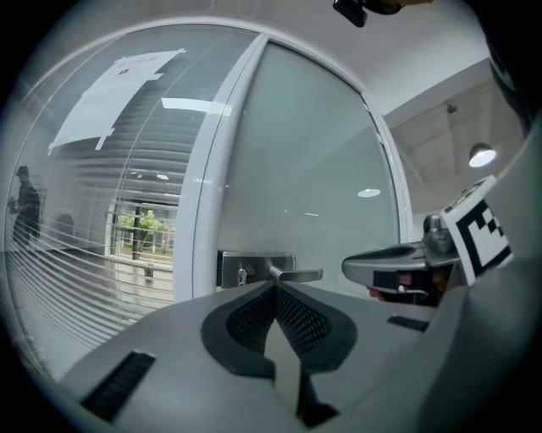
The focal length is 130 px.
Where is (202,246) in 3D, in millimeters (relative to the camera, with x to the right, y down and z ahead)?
(-113, 49, 191)

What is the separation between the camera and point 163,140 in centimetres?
255.4

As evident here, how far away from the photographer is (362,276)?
0.11m

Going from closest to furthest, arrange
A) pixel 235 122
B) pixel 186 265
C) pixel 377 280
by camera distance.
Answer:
pixel 377 280 < pixel 186 265 < pixel 235 122

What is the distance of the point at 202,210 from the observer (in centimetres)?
19.9

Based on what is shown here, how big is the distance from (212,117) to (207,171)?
0.437 feet

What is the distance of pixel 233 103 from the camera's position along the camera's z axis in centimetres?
24.6

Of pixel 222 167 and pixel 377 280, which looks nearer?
pixel 377 280

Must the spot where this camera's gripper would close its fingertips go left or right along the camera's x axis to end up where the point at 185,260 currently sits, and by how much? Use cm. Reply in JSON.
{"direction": "left", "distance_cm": 14.6}

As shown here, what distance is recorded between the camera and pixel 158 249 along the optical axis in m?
2.90

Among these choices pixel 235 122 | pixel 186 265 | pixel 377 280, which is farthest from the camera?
pixel 235 122

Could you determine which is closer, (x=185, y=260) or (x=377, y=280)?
(x=377, y=280)

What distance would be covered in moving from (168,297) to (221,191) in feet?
7.83

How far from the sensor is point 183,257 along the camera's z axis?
0.17 metres

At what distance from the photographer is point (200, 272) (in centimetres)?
18.3

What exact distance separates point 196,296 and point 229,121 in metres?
0.35

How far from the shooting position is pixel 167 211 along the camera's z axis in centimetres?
309.3

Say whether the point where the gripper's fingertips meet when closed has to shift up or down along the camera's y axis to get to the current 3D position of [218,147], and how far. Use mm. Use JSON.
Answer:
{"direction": "up", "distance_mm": 190}

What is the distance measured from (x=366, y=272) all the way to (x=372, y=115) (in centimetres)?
118.0

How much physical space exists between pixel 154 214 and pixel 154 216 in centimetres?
7.5

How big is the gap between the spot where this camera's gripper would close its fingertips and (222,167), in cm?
21.4

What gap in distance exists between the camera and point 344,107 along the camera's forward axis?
535mm

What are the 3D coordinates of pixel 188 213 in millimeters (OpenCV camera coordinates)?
(-136, -5, 187)

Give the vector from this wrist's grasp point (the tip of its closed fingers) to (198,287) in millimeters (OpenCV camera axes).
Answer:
(-128, 64, 68)

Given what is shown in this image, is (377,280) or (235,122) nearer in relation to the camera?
(377,280)

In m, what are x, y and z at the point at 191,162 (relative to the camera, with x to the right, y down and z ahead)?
(-0.144, -0.097, 0.198)

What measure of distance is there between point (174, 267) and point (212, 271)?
64 mm
